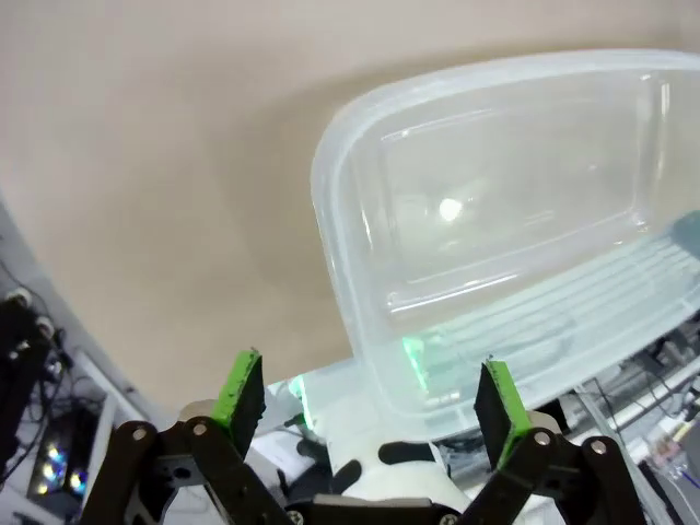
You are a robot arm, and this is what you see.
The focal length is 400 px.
Operator: Camera-to-surface at (243, 123) range (millimetres)?
Robot: 213 mm.
Operator: Estimate how far from the lens the surface at (112, 419) is. Answer in millimetres.
Robot: 1368 mm.
Operator: The surface at (28, 113) — depth (millimetres)?
Robot: 173 mm.
Operator: The surface at (261, 346) — depth (millimetres)?
Robot: 301 mm.
Operator: Along the viewing direction, how far away is the surface at (387, 187) (millimetres)?
Robot: 251 mm.
Operator: What's the distance between the surface at (28, 113) and the surface at (261, 346) (millimetres)?
Robot: 240 mm.
